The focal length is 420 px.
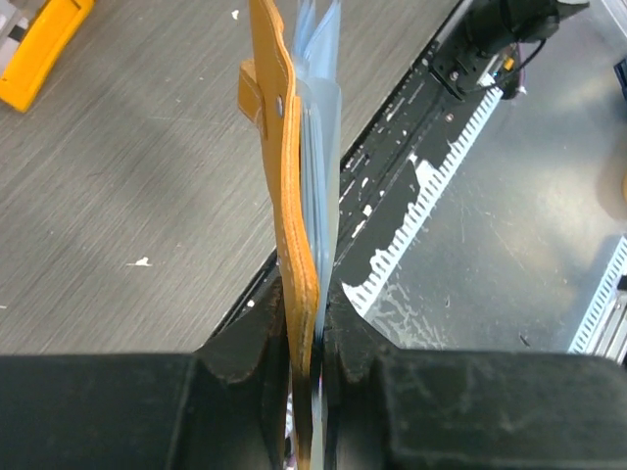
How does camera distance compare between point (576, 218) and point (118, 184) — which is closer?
point (118, 184)

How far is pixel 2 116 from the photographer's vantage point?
0.365 metres

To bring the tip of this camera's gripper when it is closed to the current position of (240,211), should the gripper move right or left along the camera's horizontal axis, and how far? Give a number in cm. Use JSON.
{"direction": "left", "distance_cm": 7.4}

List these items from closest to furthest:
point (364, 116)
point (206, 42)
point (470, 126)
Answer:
point (206, 42), point (364, 116), point (470, 126)

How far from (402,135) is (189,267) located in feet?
0.998

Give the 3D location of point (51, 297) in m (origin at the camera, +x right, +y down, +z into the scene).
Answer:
(-0.237, 0.056, 0.378)

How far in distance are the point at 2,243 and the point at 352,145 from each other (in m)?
0.367

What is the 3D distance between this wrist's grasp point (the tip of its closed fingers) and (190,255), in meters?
0.303

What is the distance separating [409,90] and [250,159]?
0.231 m

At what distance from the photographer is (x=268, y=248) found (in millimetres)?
462

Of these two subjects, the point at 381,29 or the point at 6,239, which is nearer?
the point at 6,239

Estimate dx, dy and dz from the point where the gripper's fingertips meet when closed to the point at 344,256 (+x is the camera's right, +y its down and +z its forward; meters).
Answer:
(0.040, 0.006, 0.347)

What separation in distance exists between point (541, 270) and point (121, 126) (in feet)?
1.936

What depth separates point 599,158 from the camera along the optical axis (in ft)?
2.256

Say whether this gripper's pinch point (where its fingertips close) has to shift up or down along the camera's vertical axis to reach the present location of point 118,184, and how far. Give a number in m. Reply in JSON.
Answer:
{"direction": "up", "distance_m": 0.067}

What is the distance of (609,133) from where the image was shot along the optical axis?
0.700 m

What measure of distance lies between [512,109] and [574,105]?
136mm

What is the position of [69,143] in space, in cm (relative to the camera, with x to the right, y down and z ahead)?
(-22.5, -8.5, 38.6)

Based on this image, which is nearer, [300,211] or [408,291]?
[300,211]

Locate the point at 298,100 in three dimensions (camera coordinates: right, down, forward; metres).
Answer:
(-0.004, -0.036, 0.113)

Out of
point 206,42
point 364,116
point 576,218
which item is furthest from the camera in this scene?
point 576,218

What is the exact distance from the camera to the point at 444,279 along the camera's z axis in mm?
555

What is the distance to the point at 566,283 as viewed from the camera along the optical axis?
0.651 m

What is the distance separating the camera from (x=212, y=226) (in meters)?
0.437

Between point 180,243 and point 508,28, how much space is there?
463mm

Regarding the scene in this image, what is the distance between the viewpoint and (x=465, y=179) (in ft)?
1.881

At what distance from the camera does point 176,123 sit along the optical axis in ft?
1.394
